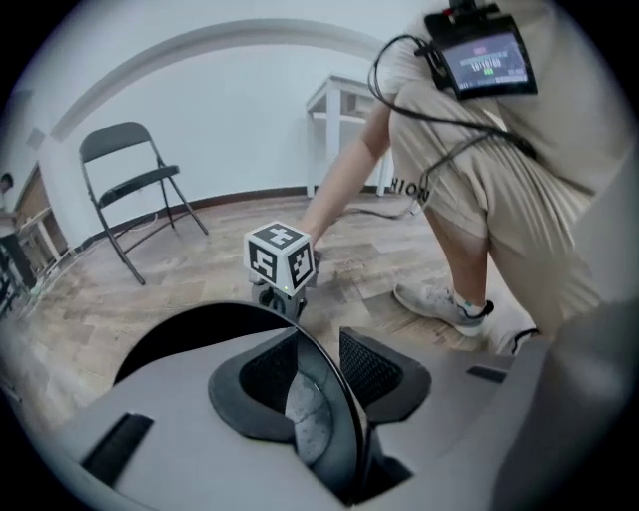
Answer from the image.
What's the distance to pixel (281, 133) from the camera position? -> About 38.9 inches.
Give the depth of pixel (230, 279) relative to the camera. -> About 19.5 inches.
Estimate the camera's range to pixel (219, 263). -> About 22.0 inches.
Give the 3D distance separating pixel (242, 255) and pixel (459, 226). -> About 28.3 inches.
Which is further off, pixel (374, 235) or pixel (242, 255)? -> Pixel (374, 235).
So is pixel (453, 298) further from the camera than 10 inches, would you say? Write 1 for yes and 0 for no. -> 1
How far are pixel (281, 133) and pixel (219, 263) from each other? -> About 43.5 inches.
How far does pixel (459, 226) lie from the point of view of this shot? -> About 8.8 inches.
